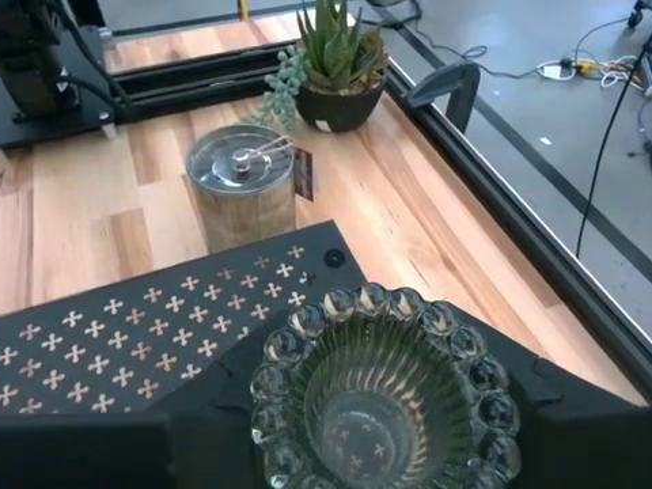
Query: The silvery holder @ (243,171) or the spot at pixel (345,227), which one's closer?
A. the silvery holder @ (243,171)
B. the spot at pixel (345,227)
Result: A
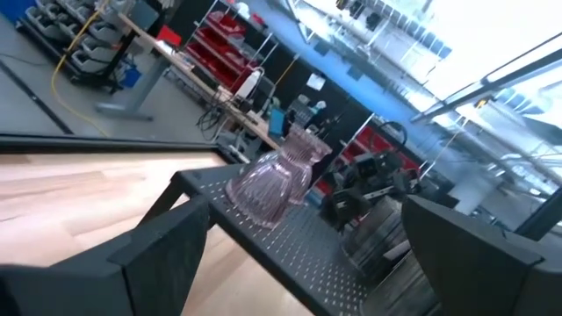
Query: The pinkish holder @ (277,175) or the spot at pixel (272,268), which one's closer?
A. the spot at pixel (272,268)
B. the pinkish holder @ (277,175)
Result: A
